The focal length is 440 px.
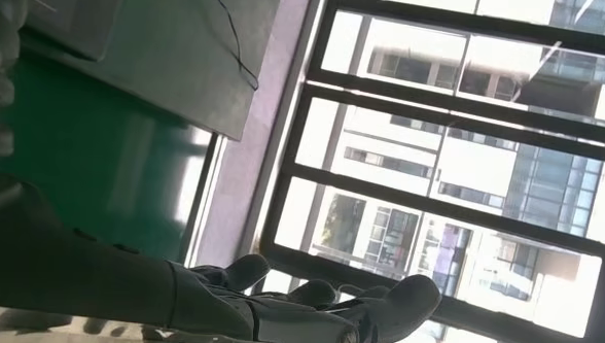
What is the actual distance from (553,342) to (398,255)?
845 mm

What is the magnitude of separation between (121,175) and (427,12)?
246.5 centimetres

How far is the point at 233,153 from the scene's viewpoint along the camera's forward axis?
2289 mm

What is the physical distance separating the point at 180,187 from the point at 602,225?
2195mm

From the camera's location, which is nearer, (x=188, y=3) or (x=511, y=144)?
(x=188, y=3)

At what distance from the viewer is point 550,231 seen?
2.18 m

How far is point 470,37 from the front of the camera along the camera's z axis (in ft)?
8.24

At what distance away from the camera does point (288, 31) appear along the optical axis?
8.449 feet

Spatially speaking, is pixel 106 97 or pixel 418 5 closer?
pixel 106 97

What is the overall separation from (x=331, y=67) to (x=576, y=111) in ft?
4.55

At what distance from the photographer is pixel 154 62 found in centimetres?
50.9

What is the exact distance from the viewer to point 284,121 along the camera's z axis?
2.67 m

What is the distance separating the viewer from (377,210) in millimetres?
2492

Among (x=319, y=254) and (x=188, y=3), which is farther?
(x=319, y=254)

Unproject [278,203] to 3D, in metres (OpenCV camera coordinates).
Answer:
(-0.145, 0.195, 2.706)

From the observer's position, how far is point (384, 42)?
8.802 feet

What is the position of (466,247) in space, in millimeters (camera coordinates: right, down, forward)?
(868, 403, 2303)

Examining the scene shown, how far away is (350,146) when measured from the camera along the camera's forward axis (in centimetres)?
261.4

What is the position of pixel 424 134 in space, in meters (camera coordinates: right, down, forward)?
(0.691, -0.209, 2.490)

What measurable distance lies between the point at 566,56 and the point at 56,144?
255.4 centimetres

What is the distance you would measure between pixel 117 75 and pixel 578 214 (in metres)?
2.33
